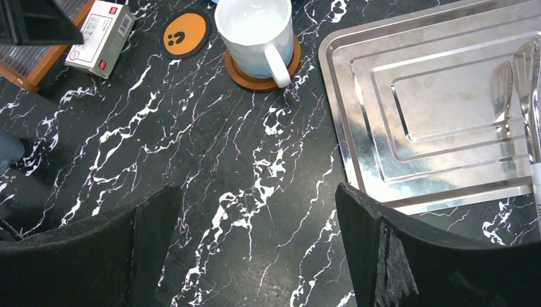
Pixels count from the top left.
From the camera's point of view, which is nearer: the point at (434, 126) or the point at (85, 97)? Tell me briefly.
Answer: The point at (434, 126), I think.
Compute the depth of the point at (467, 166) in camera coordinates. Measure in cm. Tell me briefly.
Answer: Somewhere near 32.9 centimeters.
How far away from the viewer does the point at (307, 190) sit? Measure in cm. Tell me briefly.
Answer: About 35.3 centimeters from the camera.
